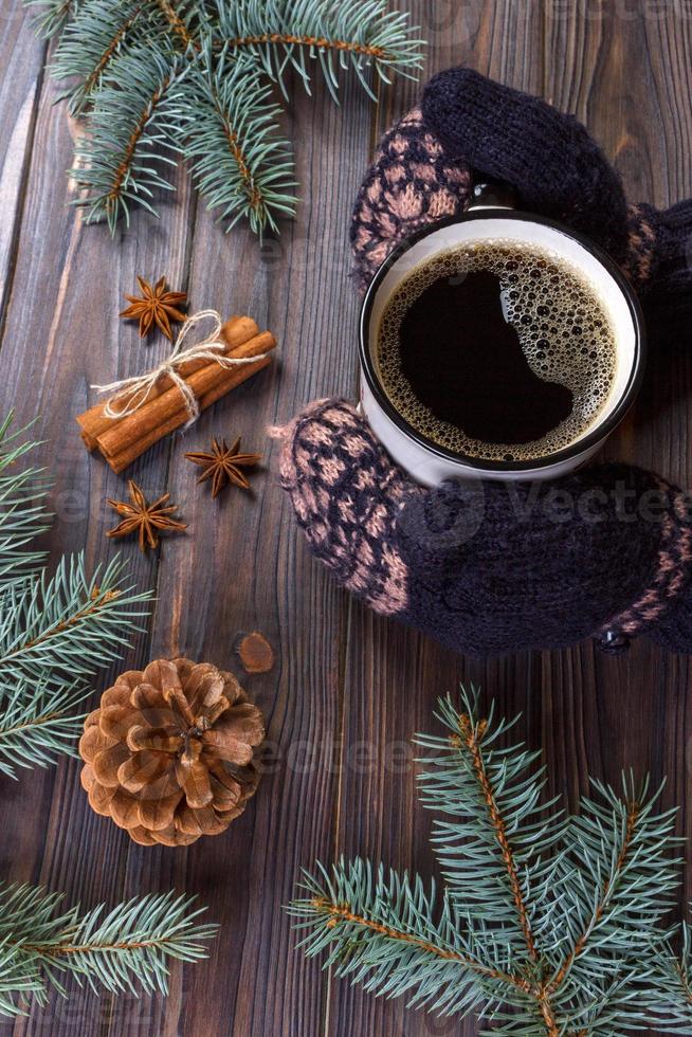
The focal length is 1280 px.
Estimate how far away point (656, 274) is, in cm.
46.6
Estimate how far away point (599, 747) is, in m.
0.465
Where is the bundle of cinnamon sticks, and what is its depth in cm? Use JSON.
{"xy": [173, 399], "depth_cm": 46.3}
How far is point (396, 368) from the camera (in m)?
0.416
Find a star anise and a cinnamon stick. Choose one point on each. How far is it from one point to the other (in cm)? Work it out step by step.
Star anise: at (144, 517), depth ≈ 46.6 cm
Cinnamon stick: at (192, 366), depth ≈ 46.7 cm
Gap in the image plane ≈ 5.8 cm
Depth gap = 46.7 - 46.6 = 0.1 cm
Distance = √(gap in the image plane² + depth gap²) = √(5.8² + 0.1²) = 5.8 cm
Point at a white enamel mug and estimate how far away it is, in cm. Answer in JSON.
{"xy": [523, 233], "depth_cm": 41.1}
